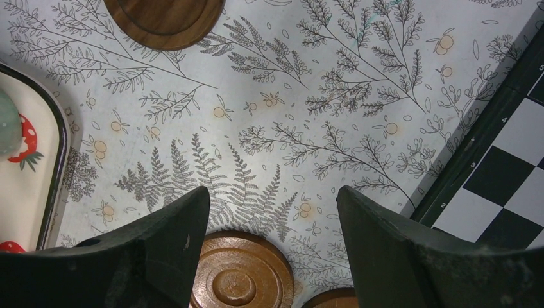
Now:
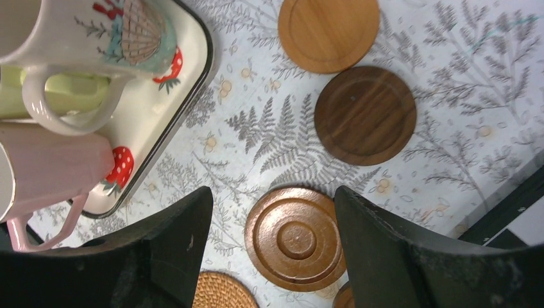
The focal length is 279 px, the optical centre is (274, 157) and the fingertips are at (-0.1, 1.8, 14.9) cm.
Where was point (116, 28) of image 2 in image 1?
out of view
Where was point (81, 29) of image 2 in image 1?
out of view
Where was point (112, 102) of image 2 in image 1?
out of view
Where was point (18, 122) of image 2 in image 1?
out of view
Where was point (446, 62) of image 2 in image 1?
[333, 63]
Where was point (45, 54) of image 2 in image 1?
out of view
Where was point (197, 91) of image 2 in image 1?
[65, 157]
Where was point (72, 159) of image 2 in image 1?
out of view
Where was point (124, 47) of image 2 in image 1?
out of view
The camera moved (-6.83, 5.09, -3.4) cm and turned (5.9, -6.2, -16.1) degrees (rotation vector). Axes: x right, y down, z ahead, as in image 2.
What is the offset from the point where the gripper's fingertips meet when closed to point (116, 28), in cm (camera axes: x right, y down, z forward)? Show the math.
In image 1: out of view, so can't triangulate
Estimated depth ≈ 20.5 cm
Right of the camera ≈ -11.8 cm
Down from the camera ≈ -9.6 cm
Offset = (right, down, depth) − fingertips = (-11.8, -9.6, 20.5) − (-0.1, 1.8, 14.9) = (-11.7, -11.4, 5.6) cm
Between the fingers? no
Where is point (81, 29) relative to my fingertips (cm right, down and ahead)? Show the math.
In image 1: out of view, so can't triangulate
Estimated depth ≈ 18.0 cm
Right of the camera ≈ -12.7 cm
Down from the camera ≈ -8.4 cm
Offset = (right, down, depth) − fingertips = (-12.7, -8.4, 18.0) − (-0.1, 1.8, 14.9) = (-12.6, -10.2, 3.1) cm
Between the fingers? no
